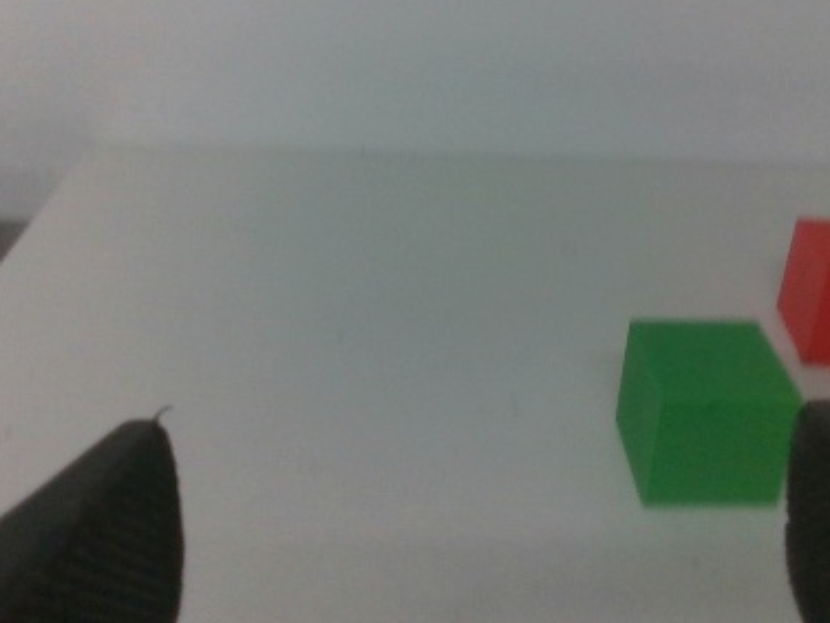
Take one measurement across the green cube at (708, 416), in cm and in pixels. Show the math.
Real size ≈ 6.7 cm
Opposite edges: (708, 321), (708, 504)
Apparent size = 504 − 321 = 183 px
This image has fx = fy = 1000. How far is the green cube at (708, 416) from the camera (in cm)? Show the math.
Distance from the camera = focal length × real size ÷ apparent size = 1000 × 6.7 ÷ 183 = 36.6 cm
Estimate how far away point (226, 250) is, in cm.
52.4
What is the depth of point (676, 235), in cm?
56.0
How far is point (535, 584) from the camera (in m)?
0.332
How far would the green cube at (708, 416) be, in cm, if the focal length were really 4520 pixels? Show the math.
Distance from the camera = focal length × real size ÷ apparent size = 4520 × 6.7 ÷ 183 = 165.5 cm
